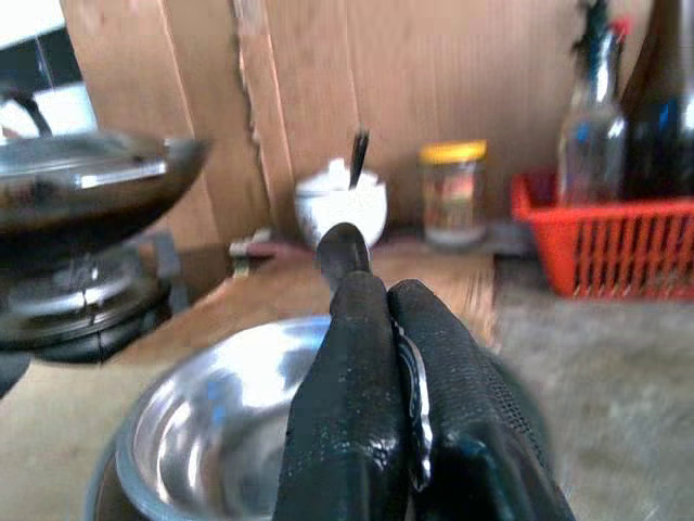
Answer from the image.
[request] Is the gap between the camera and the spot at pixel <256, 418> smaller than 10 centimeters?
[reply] nope
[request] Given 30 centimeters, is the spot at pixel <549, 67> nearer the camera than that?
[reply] nope
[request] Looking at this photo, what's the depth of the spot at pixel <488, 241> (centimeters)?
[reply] about 49.6 centimeters
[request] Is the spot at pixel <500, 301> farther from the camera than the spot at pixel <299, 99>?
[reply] nope
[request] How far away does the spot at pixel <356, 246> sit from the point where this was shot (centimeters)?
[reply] about 14.1 centimeters
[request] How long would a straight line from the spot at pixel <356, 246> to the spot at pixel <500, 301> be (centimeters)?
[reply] about 26.3 centimeters
